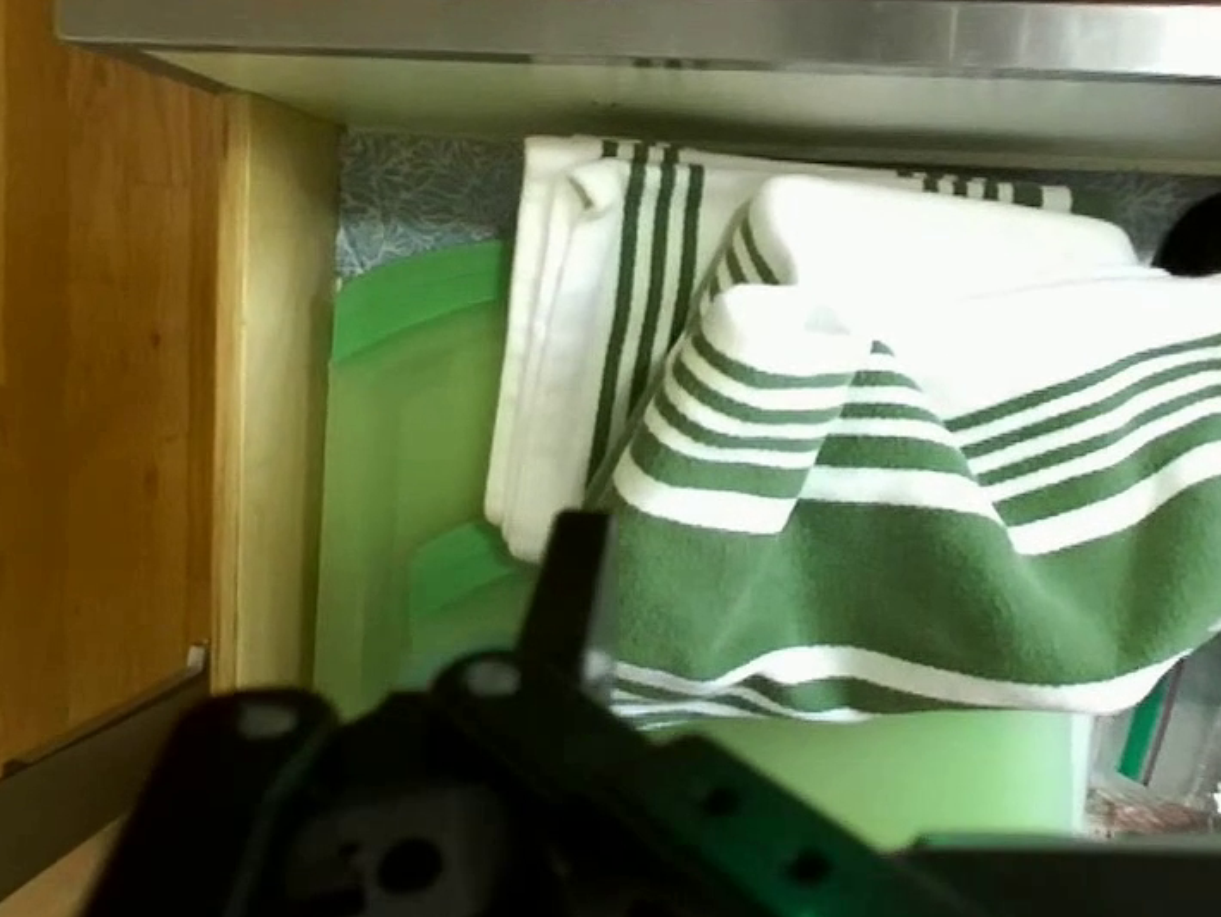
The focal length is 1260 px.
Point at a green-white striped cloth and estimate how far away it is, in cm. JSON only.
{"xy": [934, 458], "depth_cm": 43.5}
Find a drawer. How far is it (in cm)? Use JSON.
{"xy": [1178, 71], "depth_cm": 36.0}
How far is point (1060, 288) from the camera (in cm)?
46.6
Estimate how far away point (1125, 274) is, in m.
0.475
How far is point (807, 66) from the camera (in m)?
0.376
